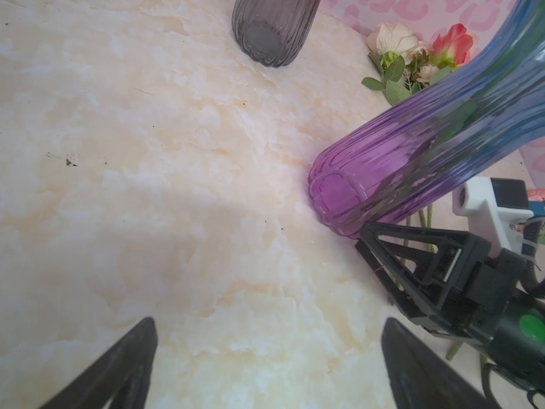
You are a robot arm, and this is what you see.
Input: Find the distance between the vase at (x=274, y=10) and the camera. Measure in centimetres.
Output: Close to 29 centimetres.
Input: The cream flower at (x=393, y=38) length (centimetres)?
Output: That's around 9 centimetres.
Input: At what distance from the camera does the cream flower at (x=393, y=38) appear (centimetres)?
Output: Close to 44 centimetres.
